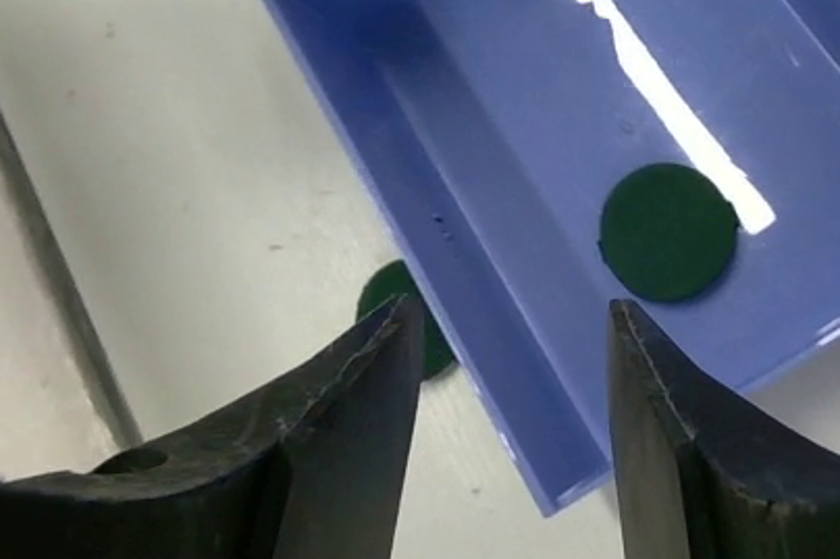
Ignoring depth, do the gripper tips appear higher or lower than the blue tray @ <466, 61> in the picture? lower
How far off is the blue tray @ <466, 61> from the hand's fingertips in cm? approximately 22.9 centimetres
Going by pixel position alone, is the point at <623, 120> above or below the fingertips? above
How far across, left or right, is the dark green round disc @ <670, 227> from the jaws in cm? right 5.4 centimetres
